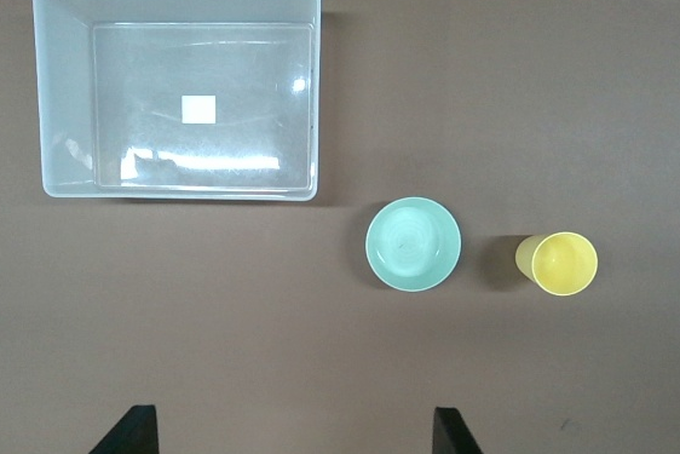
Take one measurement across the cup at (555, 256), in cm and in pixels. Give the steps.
Real size ≈ 7.3 cm
Edge pixels: (553, 234), (561, 294)
Size in pixels = sqrt((561 - 553)^2 + (294 - 234)^2) = 61 px
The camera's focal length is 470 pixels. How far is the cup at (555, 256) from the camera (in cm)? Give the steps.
Depth = focal length * real size / size in pixels = 470 * 7.3 / 61 = 56.2 cm
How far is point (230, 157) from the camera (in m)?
0.629
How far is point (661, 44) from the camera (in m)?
0.594
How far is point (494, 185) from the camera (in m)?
0.623
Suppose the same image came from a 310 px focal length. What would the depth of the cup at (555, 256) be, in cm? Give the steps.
Depth = focal length * real size / size in pixels = 310 * 7.3 / 61 = 37.1 cm
